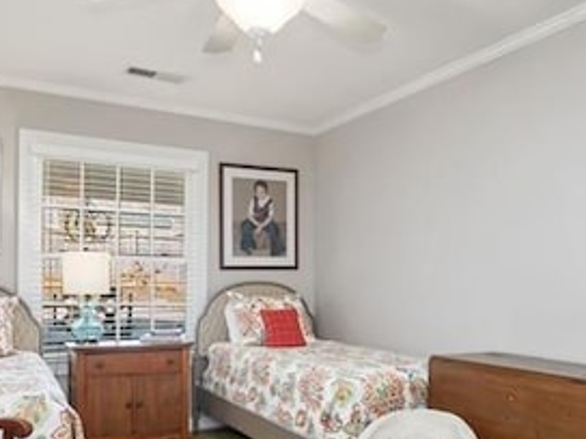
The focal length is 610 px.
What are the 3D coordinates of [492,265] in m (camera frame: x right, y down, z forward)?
(1.22, 0.29, 3.66)

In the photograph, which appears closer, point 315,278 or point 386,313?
point 386,313

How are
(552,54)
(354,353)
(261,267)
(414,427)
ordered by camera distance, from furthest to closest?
(261,267) → (354,353) → (552,54) → (414,427)

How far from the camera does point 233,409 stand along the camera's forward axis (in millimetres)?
4235

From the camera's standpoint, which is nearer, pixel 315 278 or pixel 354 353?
pixel 354 353

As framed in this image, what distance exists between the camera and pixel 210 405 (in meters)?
4.67

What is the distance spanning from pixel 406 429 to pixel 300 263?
2893 mm

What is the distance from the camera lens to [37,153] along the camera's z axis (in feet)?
15.2

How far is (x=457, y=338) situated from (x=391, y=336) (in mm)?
759

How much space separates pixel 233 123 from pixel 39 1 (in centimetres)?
220

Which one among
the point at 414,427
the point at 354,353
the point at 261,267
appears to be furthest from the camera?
the point at 261,267

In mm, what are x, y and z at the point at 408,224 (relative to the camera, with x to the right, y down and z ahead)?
(850, 54, 4459)

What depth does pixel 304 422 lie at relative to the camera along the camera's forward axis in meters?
3.29

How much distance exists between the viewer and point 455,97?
13.4 feet

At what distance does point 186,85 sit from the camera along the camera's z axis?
4.59m

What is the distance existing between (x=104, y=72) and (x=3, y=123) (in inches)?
33.5

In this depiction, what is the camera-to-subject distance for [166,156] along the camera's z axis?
16.7 ft

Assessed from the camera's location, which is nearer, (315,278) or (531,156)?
(531,156)

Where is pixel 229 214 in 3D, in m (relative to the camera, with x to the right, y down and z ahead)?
(-0.53, -0.02, 5.24)

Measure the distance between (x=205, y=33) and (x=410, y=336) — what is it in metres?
2.45

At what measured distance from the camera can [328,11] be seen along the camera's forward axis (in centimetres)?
260

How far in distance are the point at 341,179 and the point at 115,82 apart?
1.96 m

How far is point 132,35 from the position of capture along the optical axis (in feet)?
12.2
